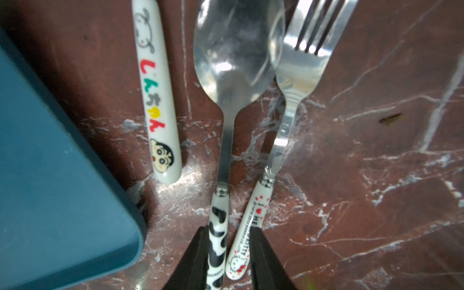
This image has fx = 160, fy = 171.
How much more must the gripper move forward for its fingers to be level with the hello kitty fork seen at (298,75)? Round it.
0.02 m.
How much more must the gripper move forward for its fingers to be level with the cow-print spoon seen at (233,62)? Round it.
0.02 m.
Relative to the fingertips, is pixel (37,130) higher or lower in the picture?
Higher.
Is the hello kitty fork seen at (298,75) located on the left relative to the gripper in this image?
No.
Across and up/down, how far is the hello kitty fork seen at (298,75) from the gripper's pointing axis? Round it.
0.03 m right / 0.08 m up.
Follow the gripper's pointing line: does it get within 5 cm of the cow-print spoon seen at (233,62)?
No.
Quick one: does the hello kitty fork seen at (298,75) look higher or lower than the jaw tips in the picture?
Higher.
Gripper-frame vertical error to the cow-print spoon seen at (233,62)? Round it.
0.09 m up.
